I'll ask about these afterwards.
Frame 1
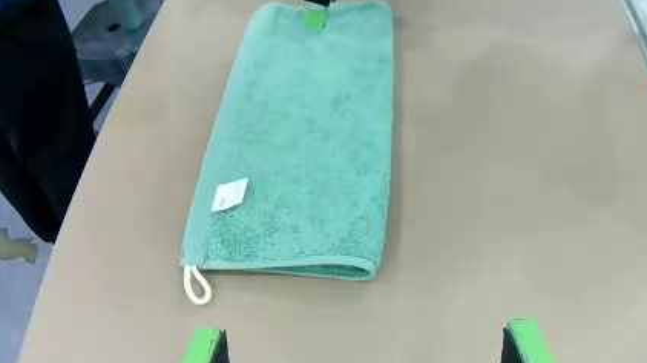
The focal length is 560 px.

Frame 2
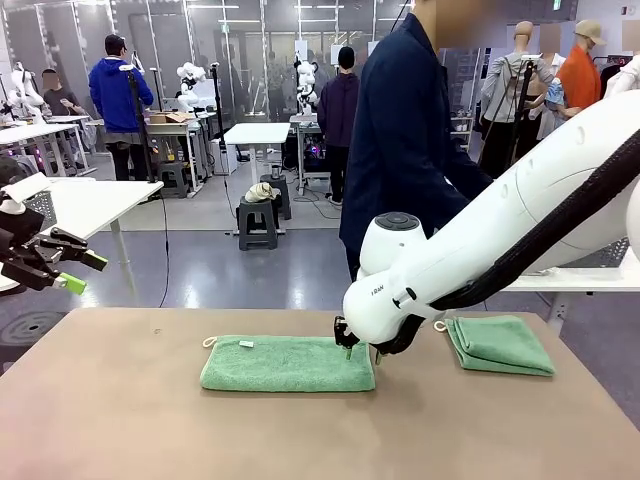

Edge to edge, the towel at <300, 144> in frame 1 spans 6.9 in.
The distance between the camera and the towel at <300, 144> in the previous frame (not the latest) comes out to 20.3 in.
